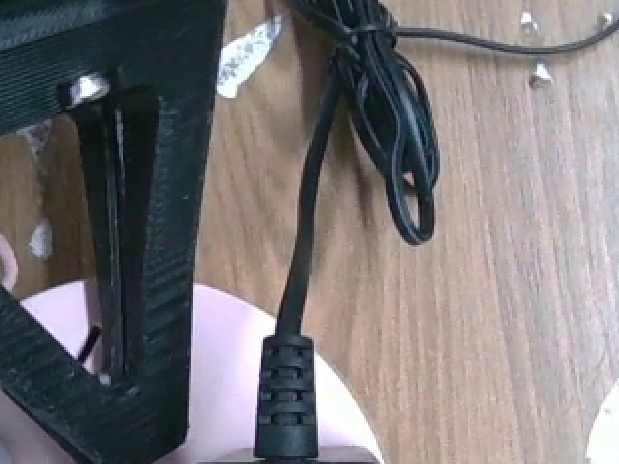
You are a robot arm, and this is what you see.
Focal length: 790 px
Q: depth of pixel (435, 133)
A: 18 cm
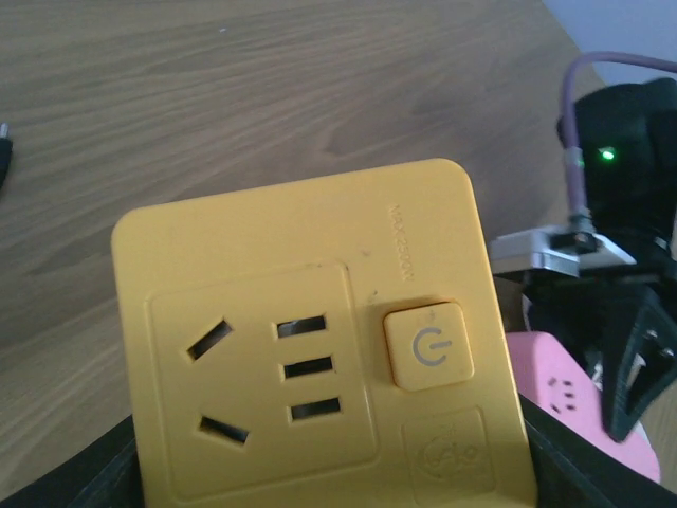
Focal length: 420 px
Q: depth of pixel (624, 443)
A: 25 cm
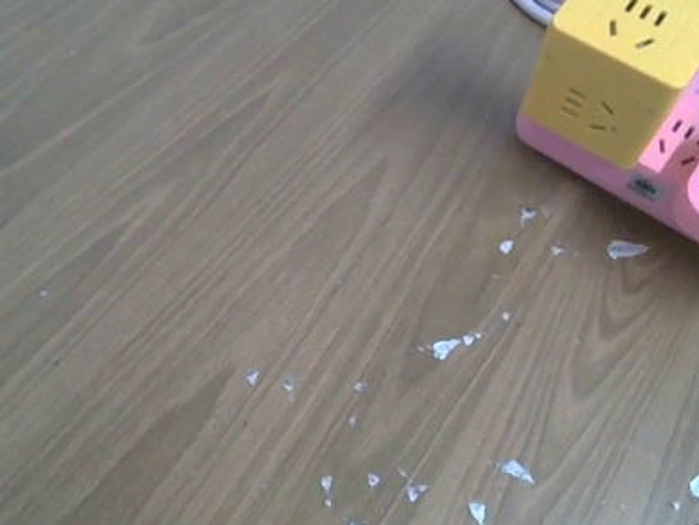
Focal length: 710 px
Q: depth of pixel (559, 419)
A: 29 cm
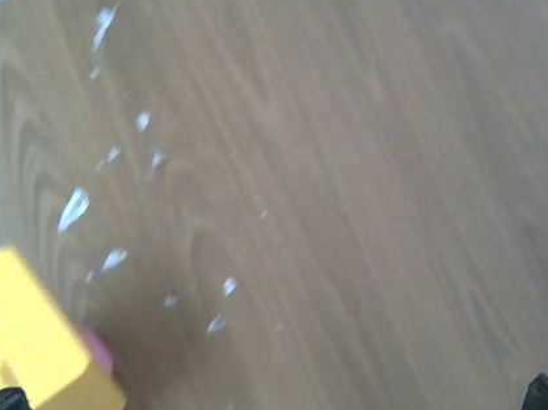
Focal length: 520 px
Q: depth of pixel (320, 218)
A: 30 cm
